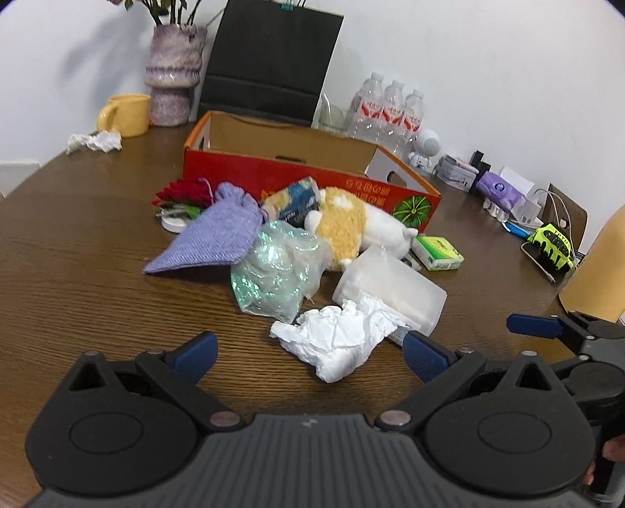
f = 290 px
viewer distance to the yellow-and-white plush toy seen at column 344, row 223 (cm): 26.9
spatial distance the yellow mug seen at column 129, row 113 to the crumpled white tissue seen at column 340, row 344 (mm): 558
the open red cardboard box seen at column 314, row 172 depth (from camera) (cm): 30.9
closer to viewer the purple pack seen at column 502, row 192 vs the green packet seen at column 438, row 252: green packet
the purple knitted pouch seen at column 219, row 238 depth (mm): 214
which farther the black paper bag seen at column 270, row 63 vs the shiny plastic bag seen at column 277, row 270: black paper bag
